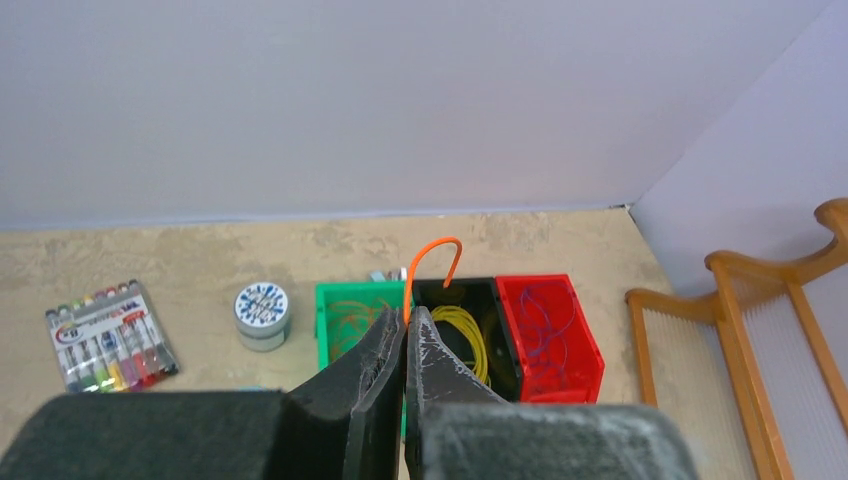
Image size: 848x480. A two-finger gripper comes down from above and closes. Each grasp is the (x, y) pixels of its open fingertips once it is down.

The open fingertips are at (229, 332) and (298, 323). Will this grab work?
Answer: Yes

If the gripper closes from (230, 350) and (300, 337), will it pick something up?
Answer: No

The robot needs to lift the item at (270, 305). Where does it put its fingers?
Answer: [[227, 324], [297, 311]]

